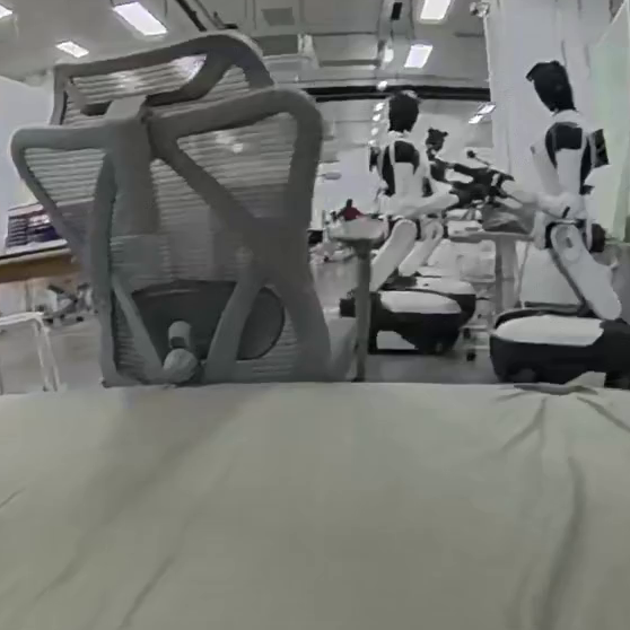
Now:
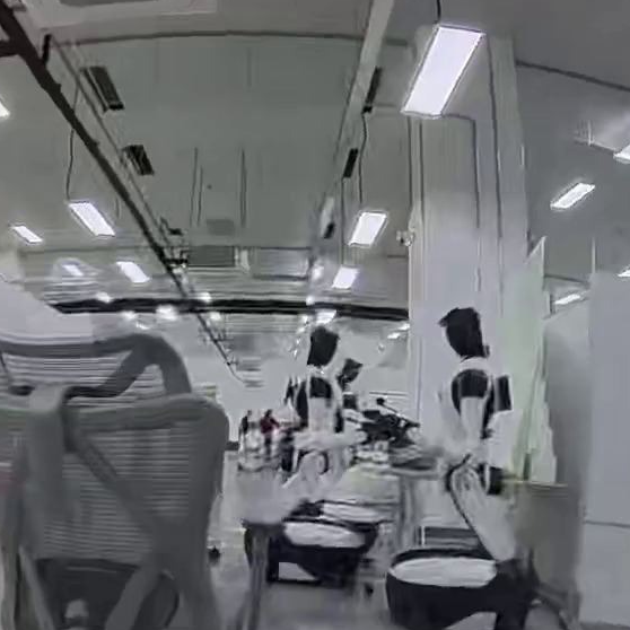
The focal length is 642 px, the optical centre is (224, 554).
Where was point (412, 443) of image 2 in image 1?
[507, 199]
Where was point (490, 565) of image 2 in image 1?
[597, 323]
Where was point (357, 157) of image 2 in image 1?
out of view
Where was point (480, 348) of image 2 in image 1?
[570, 104]
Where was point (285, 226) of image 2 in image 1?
[347, 10]
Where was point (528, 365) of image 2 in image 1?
[623, 126]
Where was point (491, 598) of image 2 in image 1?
[600, 357]
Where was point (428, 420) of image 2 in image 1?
[522, 174]
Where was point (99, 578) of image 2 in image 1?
[199, 299]
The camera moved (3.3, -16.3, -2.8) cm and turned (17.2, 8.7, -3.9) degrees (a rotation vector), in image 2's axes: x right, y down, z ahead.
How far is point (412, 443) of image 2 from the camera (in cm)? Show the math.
Match in image 1: (507, 199)
Lens distortion: too large to triangulate
Depth by eye ≈ 282.6 cm
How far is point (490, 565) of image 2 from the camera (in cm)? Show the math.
Match in image 1: (597, 323)
Lens distortion: too large to triangulate
Depth by eye ≈ 285.7 cm
